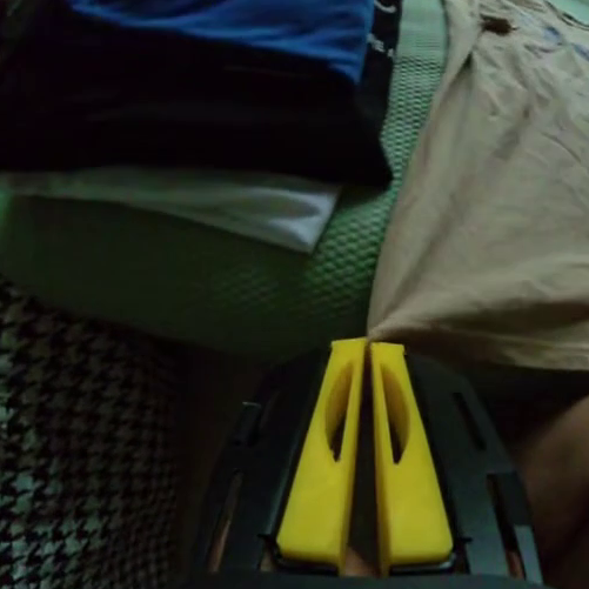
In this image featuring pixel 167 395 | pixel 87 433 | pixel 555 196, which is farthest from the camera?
pixel 167 395

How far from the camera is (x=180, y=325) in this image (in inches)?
12.79

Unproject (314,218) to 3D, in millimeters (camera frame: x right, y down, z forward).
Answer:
(15, -63, 271)

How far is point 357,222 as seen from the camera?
0.927ft

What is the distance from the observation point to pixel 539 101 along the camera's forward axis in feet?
0.985

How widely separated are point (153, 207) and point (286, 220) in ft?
0.401

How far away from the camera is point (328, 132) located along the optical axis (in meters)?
0.267

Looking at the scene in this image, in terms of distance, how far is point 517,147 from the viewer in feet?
0.907

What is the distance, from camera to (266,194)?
0.892ft

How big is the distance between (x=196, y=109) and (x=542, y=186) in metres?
0.315

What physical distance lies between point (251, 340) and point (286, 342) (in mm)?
35

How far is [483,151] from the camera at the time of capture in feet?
0.915

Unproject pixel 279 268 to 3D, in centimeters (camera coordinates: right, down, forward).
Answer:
(-1.3, -2.2, 28.7)

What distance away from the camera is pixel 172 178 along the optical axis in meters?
0.281

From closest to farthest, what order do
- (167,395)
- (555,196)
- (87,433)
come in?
(555,196) → (87,433) → (167,395)

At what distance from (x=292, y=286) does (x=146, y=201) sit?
0.151 metres

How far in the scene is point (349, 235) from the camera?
27.9 cm

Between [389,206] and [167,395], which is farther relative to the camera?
[167,395]

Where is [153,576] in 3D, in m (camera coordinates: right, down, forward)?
(-0.364, 0.594, 0.535)

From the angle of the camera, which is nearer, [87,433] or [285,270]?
[285,270]

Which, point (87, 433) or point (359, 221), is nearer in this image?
point (359, 221)

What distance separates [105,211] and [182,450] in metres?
0.587

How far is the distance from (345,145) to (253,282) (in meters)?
0.142
